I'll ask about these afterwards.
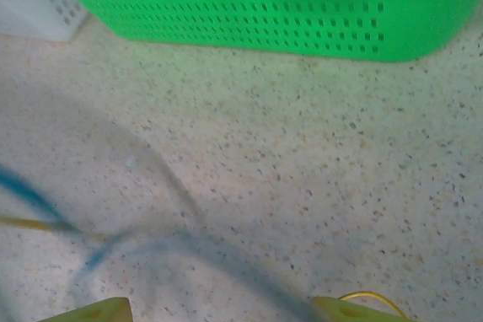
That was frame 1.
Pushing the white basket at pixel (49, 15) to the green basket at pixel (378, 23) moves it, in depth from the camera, closer
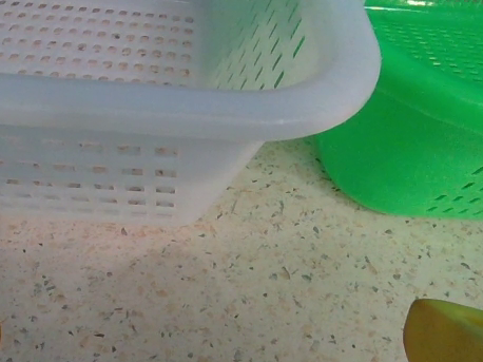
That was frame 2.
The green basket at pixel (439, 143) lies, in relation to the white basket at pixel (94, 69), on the right side of it in the image.
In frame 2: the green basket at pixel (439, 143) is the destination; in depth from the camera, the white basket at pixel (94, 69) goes closer
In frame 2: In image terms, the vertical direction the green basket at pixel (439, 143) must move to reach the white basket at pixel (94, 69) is up.
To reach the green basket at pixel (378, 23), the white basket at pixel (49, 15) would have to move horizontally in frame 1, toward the right.
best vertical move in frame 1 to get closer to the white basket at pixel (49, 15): up
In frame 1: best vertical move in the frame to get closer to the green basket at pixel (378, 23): up
